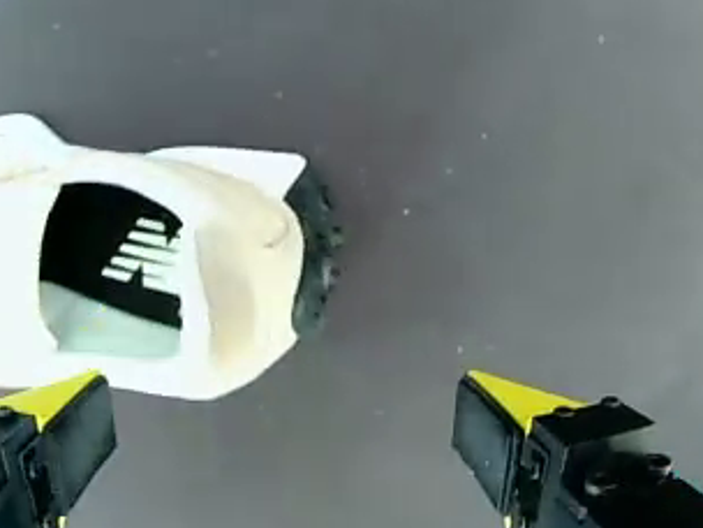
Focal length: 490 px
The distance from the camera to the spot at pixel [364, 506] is 10 inches.
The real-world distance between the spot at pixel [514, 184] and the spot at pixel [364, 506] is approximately 8 inches.
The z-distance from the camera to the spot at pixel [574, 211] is 9 inches.
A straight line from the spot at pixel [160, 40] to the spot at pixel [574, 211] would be 9 inches long.
